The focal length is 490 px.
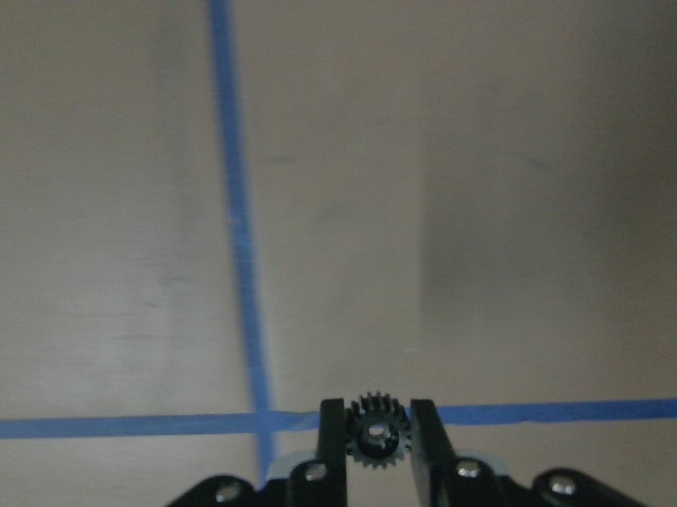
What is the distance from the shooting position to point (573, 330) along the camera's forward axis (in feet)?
0.73

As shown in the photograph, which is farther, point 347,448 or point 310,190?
point 310,190

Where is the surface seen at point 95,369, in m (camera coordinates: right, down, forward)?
(-0.117, 0.056, 0.229)

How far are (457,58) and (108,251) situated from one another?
6.85 inches

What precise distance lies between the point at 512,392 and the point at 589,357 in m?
0.04

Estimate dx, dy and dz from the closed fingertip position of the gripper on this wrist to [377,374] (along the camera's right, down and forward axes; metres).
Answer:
(0.004, -0.002, 0.067)

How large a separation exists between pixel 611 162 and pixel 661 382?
0.11 metres

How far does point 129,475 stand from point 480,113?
0.24 metres

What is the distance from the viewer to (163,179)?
0.21 meters

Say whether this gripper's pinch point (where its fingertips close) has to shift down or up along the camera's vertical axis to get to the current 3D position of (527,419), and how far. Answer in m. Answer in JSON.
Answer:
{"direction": "down", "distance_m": 0.020}

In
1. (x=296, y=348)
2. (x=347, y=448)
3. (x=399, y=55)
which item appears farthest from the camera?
(x=296, y=348)

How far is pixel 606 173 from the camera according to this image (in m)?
0.21

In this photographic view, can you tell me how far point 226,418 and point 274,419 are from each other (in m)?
0.02

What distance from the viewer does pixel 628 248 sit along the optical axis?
0.22 m

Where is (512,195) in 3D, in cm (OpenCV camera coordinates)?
(7.3, -2.4, 21.3)

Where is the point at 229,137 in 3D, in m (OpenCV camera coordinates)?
(-0.050, -0.049, 0.211)

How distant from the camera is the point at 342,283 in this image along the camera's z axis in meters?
0.22

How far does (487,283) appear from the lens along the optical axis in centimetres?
21.9

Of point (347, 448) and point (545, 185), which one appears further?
point (545, 185)

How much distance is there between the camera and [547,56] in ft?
0.67

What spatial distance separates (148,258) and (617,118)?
21.3 centimetres

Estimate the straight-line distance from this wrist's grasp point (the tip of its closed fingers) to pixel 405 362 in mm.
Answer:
69

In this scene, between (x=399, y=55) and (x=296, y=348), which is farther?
(x=296, y=348)

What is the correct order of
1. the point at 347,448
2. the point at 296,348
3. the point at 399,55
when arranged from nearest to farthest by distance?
the point at 347,448
the point at 399,55
the point at 296,348

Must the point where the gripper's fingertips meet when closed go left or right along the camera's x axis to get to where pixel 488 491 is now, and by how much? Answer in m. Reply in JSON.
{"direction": "right", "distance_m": 0.020}

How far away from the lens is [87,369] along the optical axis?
229 millimetres

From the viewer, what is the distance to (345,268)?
0.719ft
